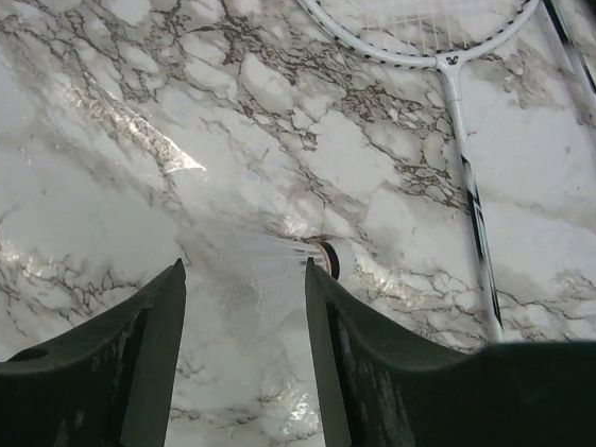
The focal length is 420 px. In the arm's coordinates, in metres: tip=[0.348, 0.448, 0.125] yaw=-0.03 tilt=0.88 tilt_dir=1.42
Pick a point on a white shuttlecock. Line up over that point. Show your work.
White shuttlecock: pixel (261, 265)
Spot straight below the gripper: (224, 252)
Error right in the picture ≈ 0.022 m
Error up in the picture ≈ -0.008 m
Picture right, in the arm's axes = (cos(yaw), sin(yaw)) = (cos(-0.03), sin(-0.03)) = (1.000, -0.030)
Picture up, in the arm's axes = (-sin(yaw), cos(yaw)) = (0.030, 1.000)
Move = error right × picture right + error up × picture up = 0.022 × (1.000, -0.030) + (-0.008) × (0.030, 1.000) = (0.022, -0.009) m
Target = tip + move = (0.348, 0.448) + (0.022, -0.009) = (0.370, 0.439) m
Length of the move = √(0.022² + (-0.009)²) = 0.024 m
Lined up before moving (within 0.02 m)? 0.024 ≥ 0.02, so no
